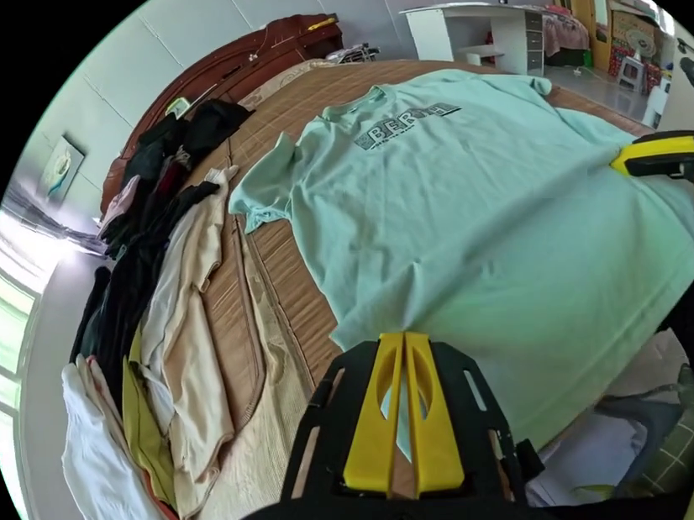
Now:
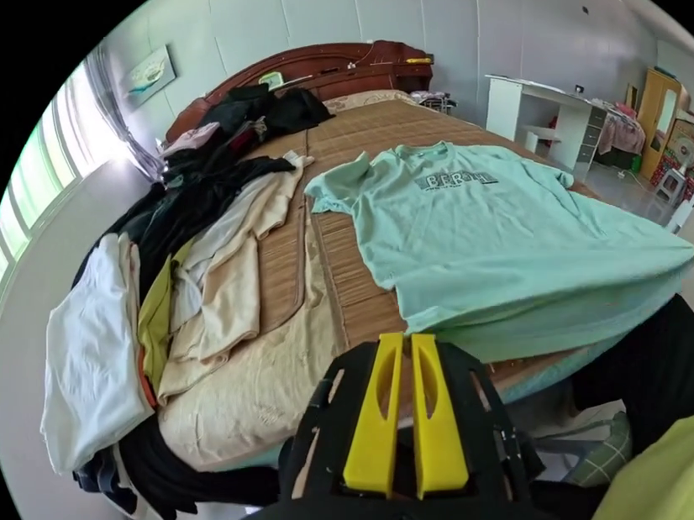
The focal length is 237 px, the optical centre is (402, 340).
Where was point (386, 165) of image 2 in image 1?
[314, 137]
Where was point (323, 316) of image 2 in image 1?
[293, 392]
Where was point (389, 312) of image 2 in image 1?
hidden
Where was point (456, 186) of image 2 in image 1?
[409, 129]
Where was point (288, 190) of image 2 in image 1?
[217, 215]
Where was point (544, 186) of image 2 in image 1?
[520, 97]
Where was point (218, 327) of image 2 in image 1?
[195, 431]
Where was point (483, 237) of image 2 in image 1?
[471, 188]
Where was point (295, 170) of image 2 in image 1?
[219, 189]
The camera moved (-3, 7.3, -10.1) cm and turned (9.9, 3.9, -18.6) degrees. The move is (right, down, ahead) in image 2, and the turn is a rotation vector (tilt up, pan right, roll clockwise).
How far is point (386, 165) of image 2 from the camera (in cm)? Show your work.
In image 1: (314, 137)
Lens distortion: too large to triangulate
Estimated depth ~ 48.7 cm
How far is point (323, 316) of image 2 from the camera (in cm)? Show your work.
In image 1: (293, 392)
Lens distortion: too large to triangulate
Estimated depth ~ 28.8 cm
